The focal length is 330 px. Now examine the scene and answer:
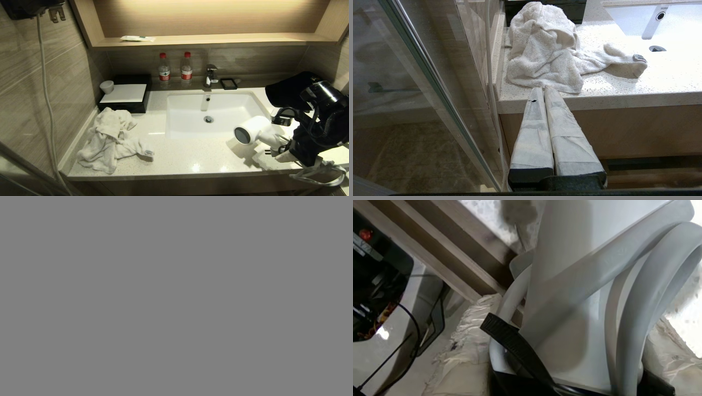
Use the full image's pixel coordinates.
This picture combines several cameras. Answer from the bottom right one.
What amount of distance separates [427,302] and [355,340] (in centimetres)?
23.0

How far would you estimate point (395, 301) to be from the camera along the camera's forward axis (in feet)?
2.911

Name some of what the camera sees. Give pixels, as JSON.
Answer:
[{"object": "bundled cord", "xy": [648, 289]}]

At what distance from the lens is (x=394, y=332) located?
35.25 inches

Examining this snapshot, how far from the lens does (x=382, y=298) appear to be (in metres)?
0.913

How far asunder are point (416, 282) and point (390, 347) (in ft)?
0.671

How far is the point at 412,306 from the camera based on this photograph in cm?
87.9

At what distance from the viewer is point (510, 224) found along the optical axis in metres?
0.198

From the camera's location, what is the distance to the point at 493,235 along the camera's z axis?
0.200 meters

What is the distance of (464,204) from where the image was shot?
19.4cm

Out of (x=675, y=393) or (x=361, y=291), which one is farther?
(x=361, y=291)

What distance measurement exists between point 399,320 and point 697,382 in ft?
2.956

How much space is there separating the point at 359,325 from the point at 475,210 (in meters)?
0.897

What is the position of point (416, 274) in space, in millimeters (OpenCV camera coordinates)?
(-279, -58, 846)

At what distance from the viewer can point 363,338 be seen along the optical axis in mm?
902

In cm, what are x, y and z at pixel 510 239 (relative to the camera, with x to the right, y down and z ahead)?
(-1.0, -3.4, 20.0)
